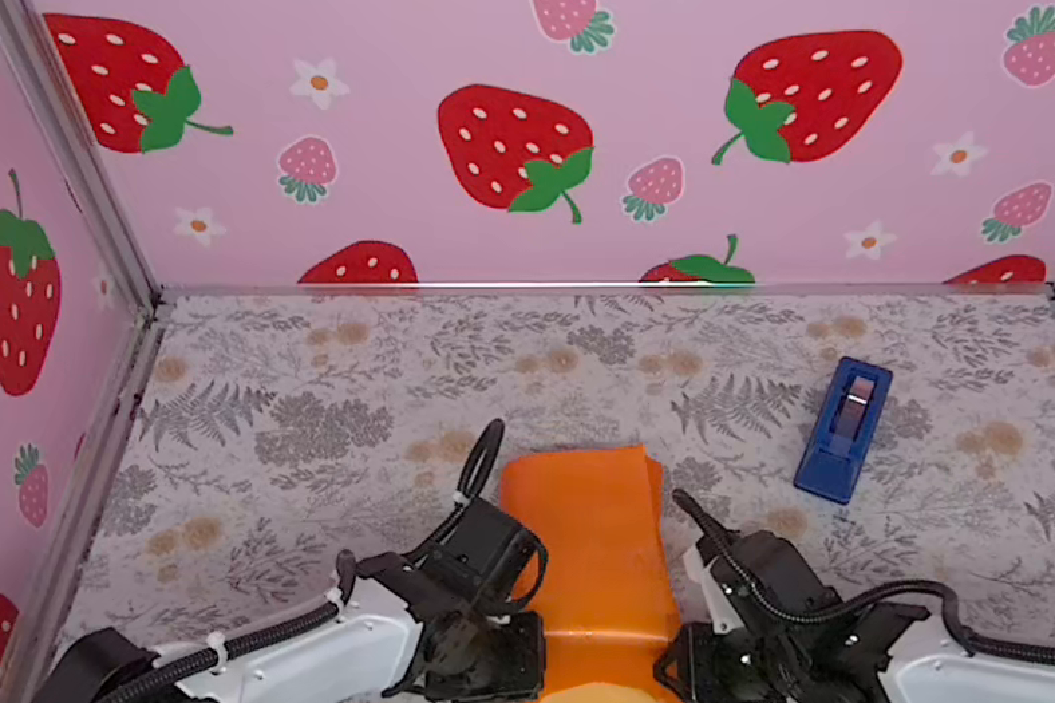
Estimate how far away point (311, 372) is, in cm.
116.4
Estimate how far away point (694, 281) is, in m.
1.278
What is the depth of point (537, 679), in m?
0.787
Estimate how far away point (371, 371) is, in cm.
116.0
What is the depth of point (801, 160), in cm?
113.5
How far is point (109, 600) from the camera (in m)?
0.970
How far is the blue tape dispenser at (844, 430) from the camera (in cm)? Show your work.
Real size ≈ 15.9 cm
Edge pixels: (819, 498), (868, 362)
Size in the image = √((868 − 819)² + (498 − 362)²) = 145 px
Focal length ≈ 980 px
Depth = focal length × real size ÷ size in the image = 980 × 15.9 ÷ 145 = 107.5 cm
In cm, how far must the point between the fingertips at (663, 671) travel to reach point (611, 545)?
12.2
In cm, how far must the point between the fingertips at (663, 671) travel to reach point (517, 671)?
16.2
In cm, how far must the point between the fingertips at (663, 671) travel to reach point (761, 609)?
22.4
